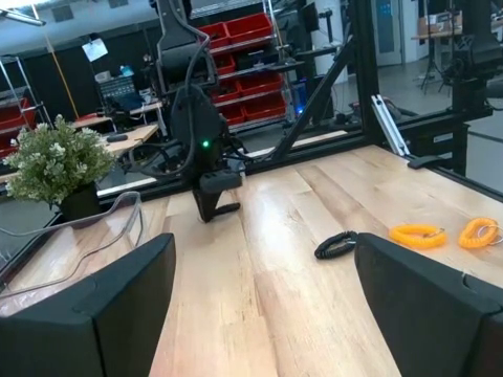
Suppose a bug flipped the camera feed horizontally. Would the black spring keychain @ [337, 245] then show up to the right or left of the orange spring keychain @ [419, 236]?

right

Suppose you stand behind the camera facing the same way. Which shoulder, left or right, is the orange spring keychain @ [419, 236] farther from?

left

